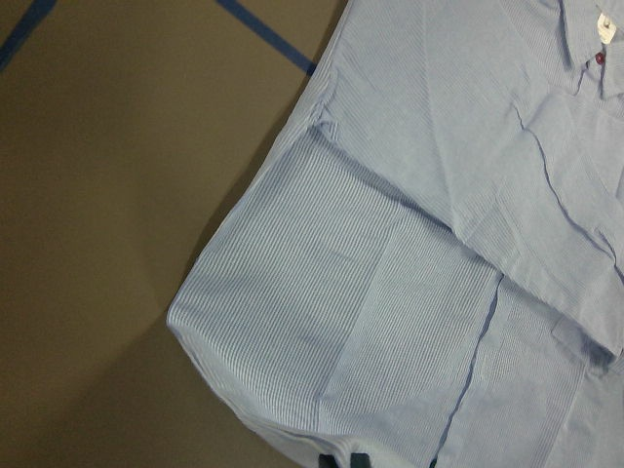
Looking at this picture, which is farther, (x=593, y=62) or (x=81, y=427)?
(x=593, y=62)

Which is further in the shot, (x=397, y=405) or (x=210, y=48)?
(x=397, y=405)

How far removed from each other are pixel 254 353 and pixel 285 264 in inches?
2.66

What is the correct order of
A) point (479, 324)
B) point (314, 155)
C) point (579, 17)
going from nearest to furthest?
1. point (314, 155)
2. point (479, 324)
3. point (579, 17)

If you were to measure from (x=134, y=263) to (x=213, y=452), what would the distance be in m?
0.144

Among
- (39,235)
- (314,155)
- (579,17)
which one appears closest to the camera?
(39,235)

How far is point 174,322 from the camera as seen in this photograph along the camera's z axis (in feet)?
1.000

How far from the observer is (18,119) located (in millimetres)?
267

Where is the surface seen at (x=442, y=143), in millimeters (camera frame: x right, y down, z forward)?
(110, -78, 383)

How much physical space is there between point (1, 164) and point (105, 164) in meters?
0.056

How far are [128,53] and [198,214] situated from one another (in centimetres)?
11.2

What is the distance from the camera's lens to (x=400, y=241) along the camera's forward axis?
37.2 cm

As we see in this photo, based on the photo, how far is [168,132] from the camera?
0.301 metres

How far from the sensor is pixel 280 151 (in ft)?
1.063

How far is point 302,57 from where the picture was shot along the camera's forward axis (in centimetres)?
33.6

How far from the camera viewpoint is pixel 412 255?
377 millimetres

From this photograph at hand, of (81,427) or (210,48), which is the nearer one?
(81,427)

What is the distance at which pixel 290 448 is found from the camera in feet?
0.697

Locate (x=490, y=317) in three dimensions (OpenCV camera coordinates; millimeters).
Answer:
(162, 73, 411)

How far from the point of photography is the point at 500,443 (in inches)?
16.52

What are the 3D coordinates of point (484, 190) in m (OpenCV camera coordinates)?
(0.151, -0.041, 0.399)

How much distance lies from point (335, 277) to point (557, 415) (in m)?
0.285

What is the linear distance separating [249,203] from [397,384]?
0.191 meters
